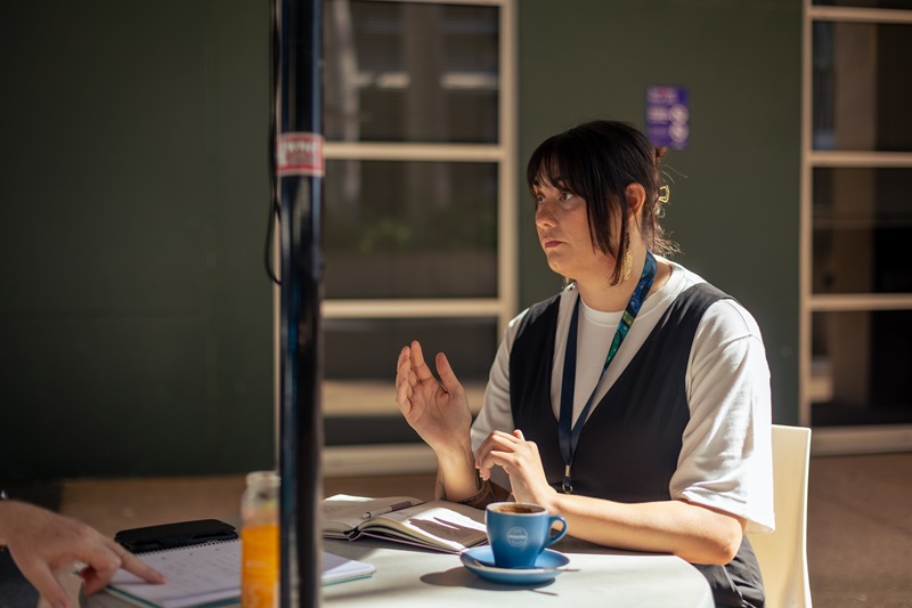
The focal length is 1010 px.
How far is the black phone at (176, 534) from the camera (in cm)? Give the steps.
Edge pixels: (119, 544), (234, 526)
Real size across the view ≈ 17.1 cm
Apparent size = √((234 - 119)² + (544 - 526)²) = 116 px
Distance from the camera = focal length × real size / apparent size = 1010 × 17.1 / 116 = 148.9 cm
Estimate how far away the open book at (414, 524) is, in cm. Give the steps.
Edge pixels: (321, 513), (486, 533)
Real size across the view ≈ 25.9 cm
Apparent size = √((486 - 321)² + (533 - 513)²) = 166 px
Distance from the camera = focal length × real size / apparent size = 1010 × 25.9 / 166 = 157.6 cm
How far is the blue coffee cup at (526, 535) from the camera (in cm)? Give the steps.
Edge pixels: (486, 530), (567, 530)
Real size across the view ≈ 10.4 cm
Apparent size = 567 - 486 = 81 px
Distance from the camera = focal length × real size / apparent size = 1010 × 10.4 / 81 = 129.7 cm
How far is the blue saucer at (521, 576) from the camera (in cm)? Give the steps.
Edge pixels: (459, 557), (569, 564)
Real size across the view ≈ 14.2 cm
Apparent size = √((569 - 459)² + (564 - 557)²) = 110 px
Distance from the camera = focal length × real size / apparent size = 1010 × 14.2 / 110 = 130.4 cm
